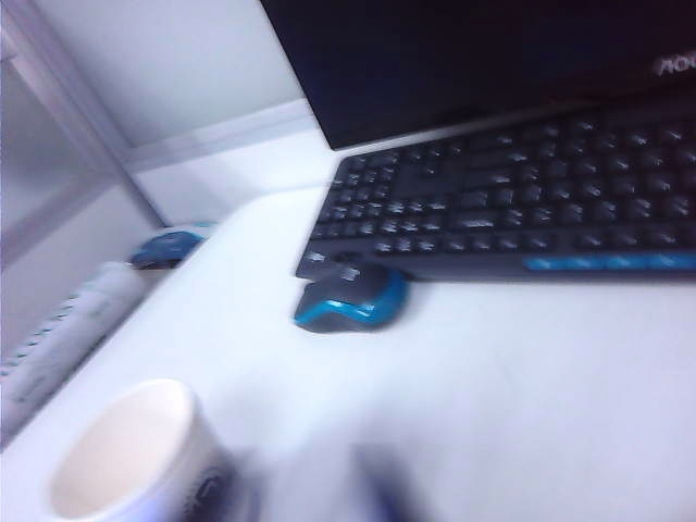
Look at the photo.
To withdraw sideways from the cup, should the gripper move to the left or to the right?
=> right
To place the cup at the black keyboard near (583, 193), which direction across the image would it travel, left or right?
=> right
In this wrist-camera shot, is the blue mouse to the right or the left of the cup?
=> right
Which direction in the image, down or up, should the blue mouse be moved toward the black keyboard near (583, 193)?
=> up
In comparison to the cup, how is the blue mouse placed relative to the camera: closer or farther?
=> farther
